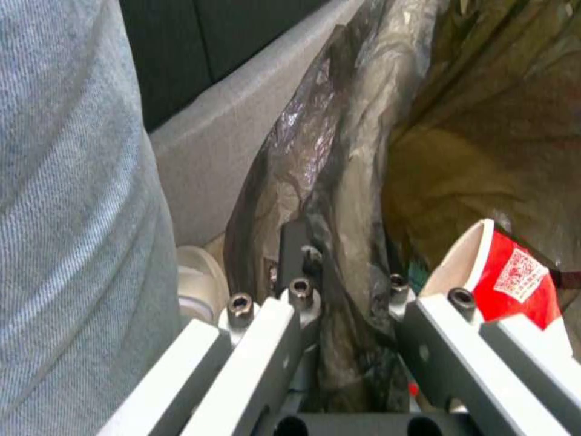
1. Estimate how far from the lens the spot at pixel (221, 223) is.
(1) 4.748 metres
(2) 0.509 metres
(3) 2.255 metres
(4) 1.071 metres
(2)
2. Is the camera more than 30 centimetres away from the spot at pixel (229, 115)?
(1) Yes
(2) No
(1)
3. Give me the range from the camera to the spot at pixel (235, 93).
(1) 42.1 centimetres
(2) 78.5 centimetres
(1)
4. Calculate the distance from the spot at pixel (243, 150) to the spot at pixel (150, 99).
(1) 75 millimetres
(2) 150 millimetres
(2)
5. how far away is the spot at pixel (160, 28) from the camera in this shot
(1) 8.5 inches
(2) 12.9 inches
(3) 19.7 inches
(2)
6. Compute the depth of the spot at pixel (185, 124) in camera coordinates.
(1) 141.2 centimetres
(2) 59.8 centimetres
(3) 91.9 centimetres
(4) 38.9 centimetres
(4)
